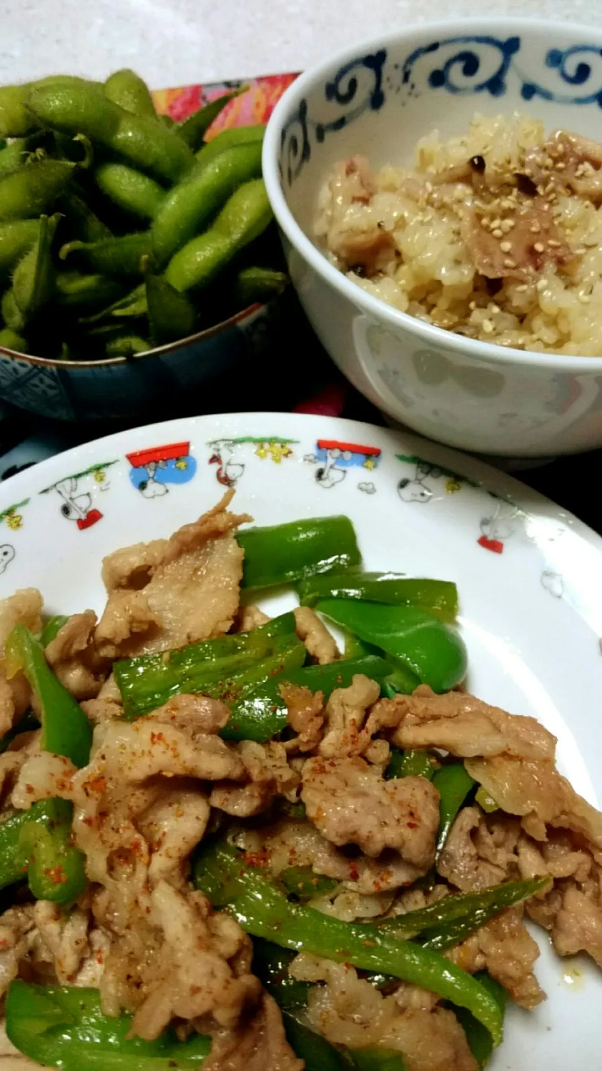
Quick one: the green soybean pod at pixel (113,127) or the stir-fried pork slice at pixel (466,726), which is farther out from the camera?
the green soybean pod
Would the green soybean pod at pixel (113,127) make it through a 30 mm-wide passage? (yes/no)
yes
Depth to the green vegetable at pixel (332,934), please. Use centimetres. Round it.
about 27 cm
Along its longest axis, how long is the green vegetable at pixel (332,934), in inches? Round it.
about 3 in
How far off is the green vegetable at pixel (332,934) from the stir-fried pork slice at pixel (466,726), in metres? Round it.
about 0.06 m
